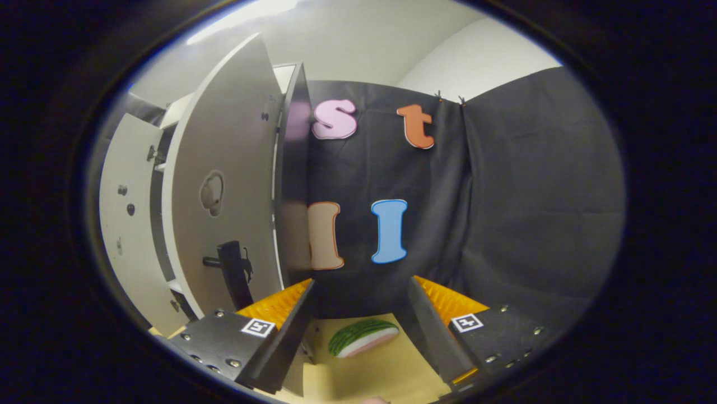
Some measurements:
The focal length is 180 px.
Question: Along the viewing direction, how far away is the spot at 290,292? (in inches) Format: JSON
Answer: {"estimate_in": 4.5}

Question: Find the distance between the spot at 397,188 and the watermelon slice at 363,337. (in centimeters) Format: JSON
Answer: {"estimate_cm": 69.4}

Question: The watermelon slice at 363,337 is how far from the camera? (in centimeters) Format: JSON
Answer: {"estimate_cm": 48.8}

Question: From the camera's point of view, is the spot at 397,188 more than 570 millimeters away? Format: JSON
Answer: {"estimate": true}

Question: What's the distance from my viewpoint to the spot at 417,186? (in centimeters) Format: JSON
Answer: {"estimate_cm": 77.0}

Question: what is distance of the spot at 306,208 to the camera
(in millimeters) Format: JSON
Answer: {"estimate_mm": 635}

